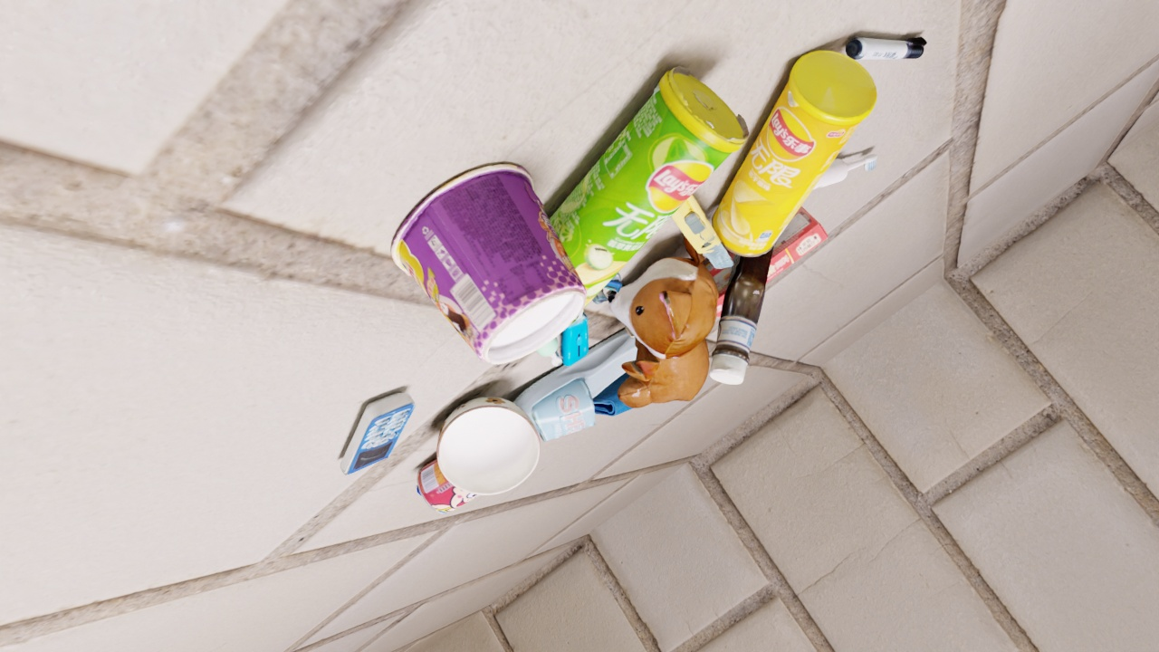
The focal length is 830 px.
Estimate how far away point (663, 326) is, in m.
0.824
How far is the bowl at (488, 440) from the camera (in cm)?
92.9
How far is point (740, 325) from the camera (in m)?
0.850
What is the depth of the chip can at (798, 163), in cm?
74.6
